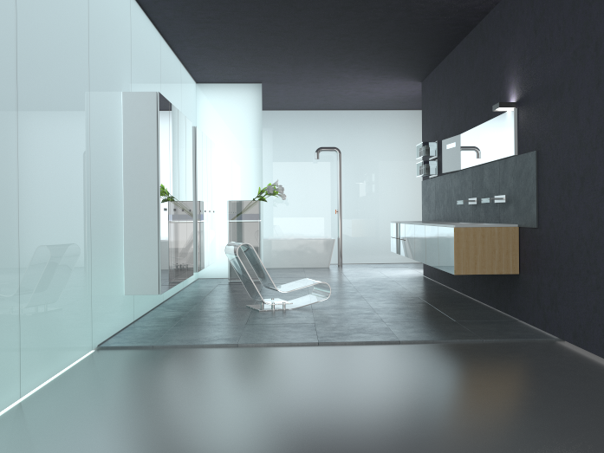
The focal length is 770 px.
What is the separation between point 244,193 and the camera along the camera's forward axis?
14.9 metres

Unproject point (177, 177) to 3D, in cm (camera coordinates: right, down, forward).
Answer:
(-156, -62, 969)

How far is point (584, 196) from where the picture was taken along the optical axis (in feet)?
21.6

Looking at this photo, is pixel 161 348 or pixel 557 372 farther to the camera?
pixel 161 348

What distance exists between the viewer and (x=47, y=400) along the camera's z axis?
525 cm

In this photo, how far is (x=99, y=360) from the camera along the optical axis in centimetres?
667

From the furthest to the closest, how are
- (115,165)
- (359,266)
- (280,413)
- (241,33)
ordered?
1. (359,266)
2. (241,33)
3. (115,165)
4. (280,413)

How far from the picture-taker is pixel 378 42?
11.4 m

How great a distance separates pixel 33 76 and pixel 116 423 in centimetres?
256

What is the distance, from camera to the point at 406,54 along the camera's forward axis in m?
12.3

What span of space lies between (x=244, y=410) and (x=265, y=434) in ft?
1.87

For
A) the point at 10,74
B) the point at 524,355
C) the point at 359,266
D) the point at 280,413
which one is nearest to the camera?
the point at 280,413

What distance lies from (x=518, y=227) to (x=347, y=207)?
34.0 ft

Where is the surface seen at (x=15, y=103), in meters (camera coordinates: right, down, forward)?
(-1.91, -0.82, 5.20)

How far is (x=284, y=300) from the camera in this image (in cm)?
1011

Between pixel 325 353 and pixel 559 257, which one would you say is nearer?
pixel 325 353

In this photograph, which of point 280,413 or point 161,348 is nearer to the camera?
point 280,413

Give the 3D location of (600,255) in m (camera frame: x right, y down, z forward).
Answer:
(2.47, 0.24, 6.27)

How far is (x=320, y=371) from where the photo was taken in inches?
239

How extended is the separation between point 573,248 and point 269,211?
12.3 metres

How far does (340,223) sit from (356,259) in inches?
49.3

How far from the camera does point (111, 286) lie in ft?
25.8

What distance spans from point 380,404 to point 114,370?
7.79ft
